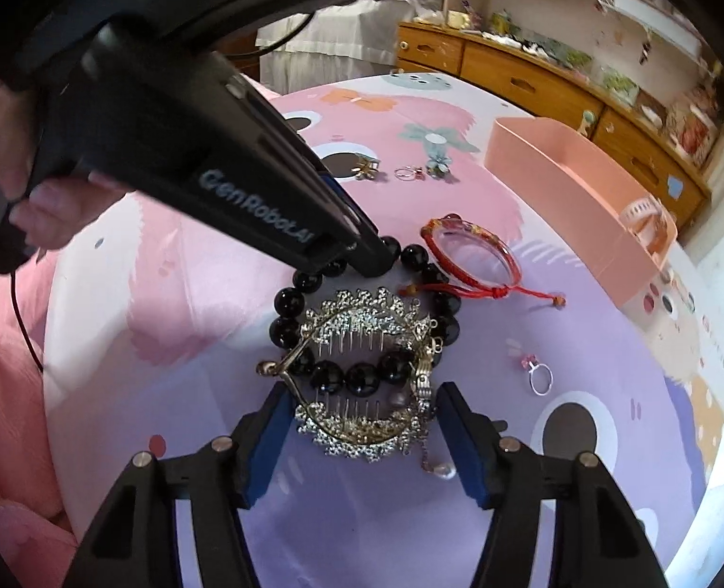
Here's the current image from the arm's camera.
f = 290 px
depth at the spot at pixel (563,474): 0.056 m
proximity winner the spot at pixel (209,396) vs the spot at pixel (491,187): the spot at pixel (209,396)
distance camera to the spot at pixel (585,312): 0.146 m
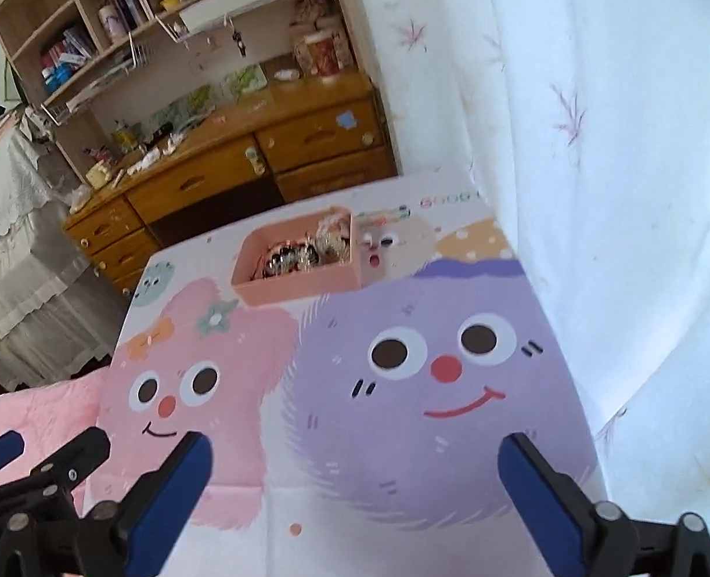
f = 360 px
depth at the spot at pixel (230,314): 0.500 m
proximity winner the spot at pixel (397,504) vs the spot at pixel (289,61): the spot at pixel (397,504)
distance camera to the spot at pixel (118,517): 0.057 m
